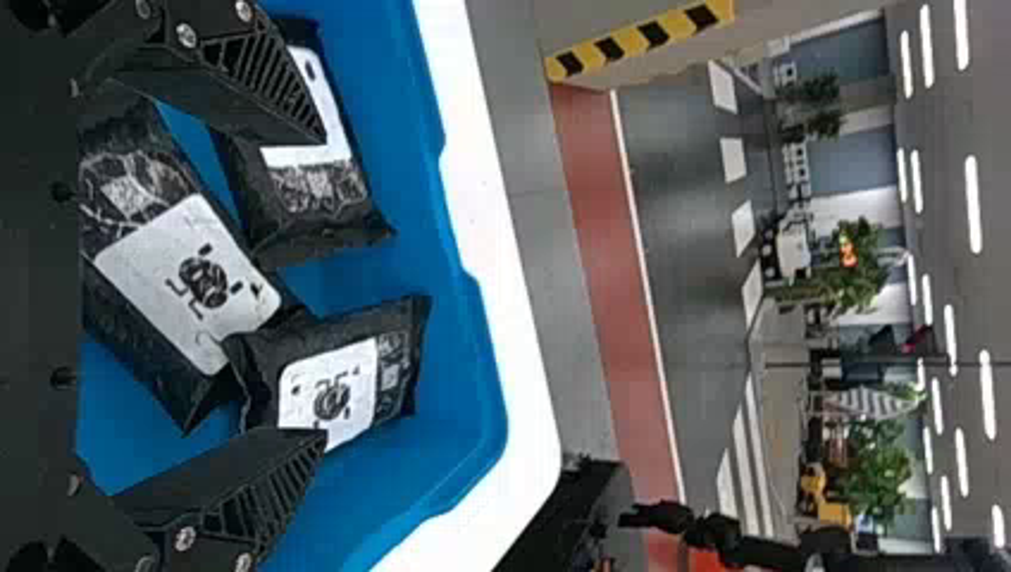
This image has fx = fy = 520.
**What are the camera-frame x, y, z coordinates of the white label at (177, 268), in cm? The axes are x right, y down, z forward.**
-14.4, -0.7, 22.0

**Could you estimate the x, y, z coordinates of the black packet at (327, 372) relative to the camera? I'd like them in cm, and the axes are x right, y down, z forward.**
-9.7, 4.7, 27.2

